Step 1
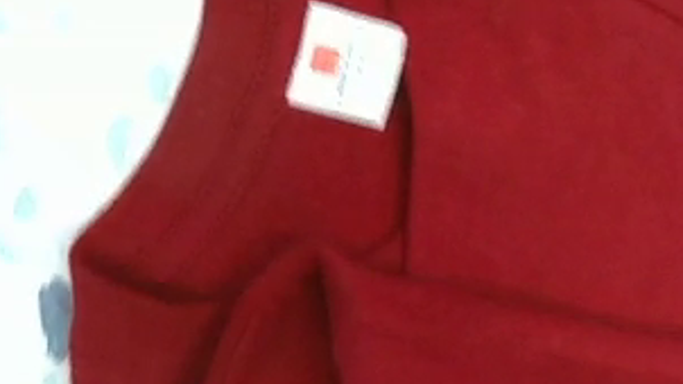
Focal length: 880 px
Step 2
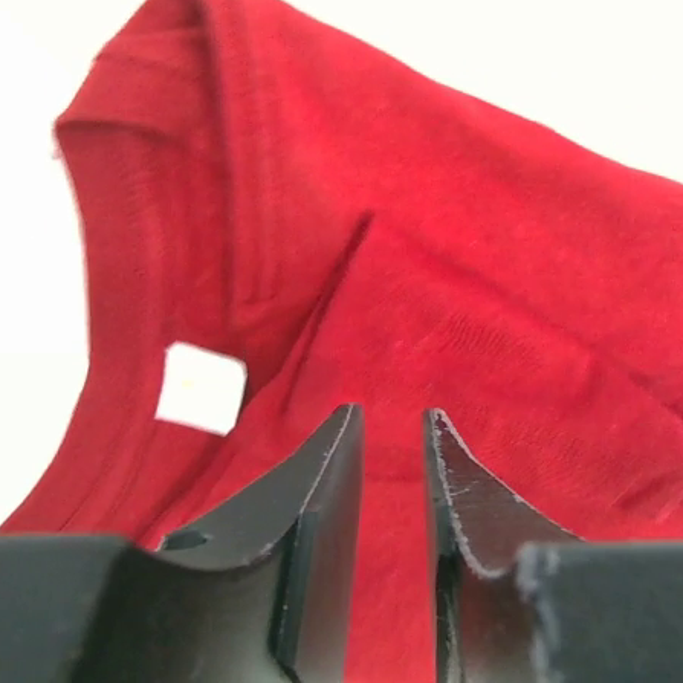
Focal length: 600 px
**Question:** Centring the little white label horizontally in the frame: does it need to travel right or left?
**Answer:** Right

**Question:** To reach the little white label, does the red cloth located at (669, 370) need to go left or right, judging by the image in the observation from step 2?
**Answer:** Left

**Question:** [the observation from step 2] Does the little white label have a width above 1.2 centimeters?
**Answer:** Yes

